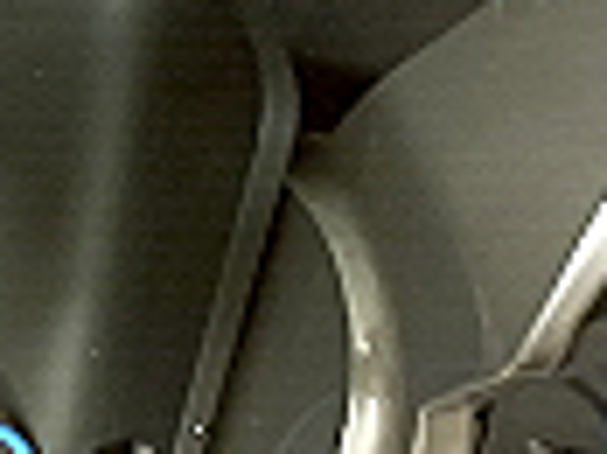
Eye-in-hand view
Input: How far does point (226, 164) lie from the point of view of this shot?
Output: It's roughly 0.160 m from the lens.
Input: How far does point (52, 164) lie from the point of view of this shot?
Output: It's roughly 0.167 m from the lens.
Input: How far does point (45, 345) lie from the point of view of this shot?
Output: It's roughly 0.181 m from the lens.
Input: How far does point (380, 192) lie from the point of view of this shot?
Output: It's roughly 0.159 m from the lens.
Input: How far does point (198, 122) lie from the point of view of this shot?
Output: It's roughly 0.163 m from the lens.
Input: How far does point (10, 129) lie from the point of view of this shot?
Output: It's roughly 0.158 m from the lens.
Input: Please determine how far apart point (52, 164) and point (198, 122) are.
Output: About 0.044 m apart.
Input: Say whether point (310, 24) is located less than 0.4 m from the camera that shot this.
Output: yes
